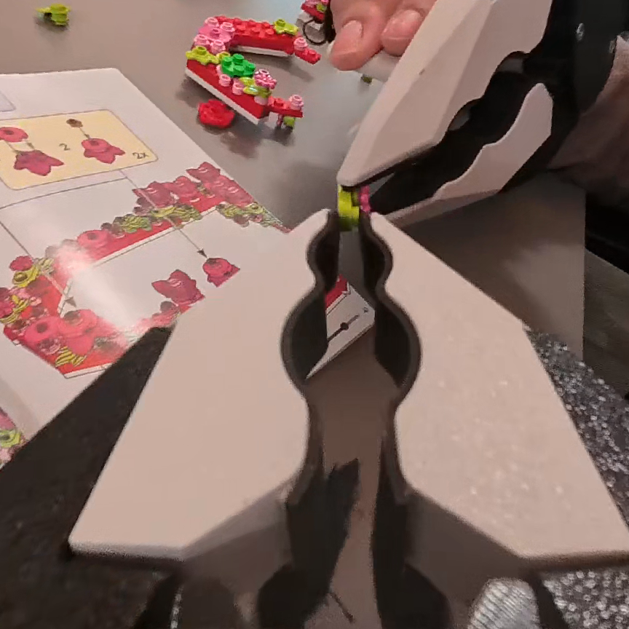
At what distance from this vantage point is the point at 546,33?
0.627ft

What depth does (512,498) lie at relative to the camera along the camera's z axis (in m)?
0.070

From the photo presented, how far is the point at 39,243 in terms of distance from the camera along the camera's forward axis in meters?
0.192

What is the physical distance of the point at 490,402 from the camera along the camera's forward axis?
0.082m

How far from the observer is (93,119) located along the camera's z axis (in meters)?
0.243

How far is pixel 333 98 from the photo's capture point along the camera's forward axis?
0.324 meters

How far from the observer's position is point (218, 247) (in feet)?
0.739
